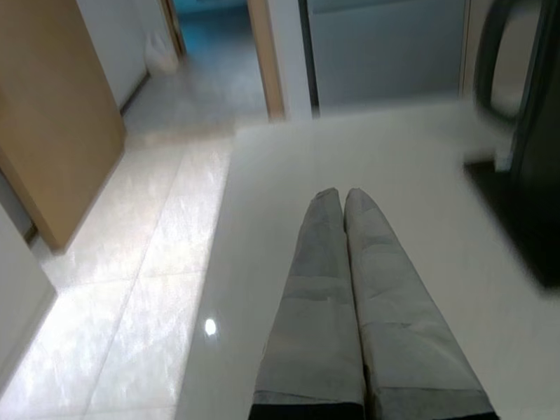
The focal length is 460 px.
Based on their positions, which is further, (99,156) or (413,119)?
(99,156)

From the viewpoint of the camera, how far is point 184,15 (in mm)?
5868

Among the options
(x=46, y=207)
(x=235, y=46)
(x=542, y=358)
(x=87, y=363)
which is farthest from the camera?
(x=235, y=46)

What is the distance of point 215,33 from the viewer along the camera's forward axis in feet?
18.16

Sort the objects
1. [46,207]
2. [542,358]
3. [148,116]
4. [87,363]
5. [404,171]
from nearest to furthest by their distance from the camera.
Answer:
[542,358], [404,171], [87,363], [46,207], [148,116]

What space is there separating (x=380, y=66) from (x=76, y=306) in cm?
159.3

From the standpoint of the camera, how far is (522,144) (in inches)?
20.39

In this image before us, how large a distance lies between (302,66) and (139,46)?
2955 millimetres

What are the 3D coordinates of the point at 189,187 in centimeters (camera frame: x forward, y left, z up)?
(262.9, 50.5, 12.5)

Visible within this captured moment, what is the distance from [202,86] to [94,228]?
2.09 m

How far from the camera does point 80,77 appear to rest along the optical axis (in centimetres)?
276.8

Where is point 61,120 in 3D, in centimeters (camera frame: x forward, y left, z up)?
(245.4, 113.5, 46.2)

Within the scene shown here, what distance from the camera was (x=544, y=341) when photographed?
15.87 inches

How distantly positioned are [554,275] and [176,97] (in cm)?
384.5

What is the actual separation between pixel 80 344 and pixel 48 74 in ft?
4.68

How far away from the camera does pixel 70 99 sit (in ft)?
8.47

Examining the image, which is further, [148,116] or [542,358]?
[148,116]

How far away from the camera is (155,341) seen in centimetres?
169.4

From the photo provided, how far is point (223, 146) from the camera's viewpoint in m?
2.99

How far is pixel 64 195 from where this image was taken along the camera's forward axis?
235.5 cm

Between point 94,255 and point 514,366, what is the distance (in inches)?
83.28

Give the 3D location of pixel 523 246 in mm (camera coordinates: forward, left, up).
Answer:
(496, -273, -41)

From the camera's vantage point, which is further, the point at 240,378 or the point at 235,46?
the point at 235,46
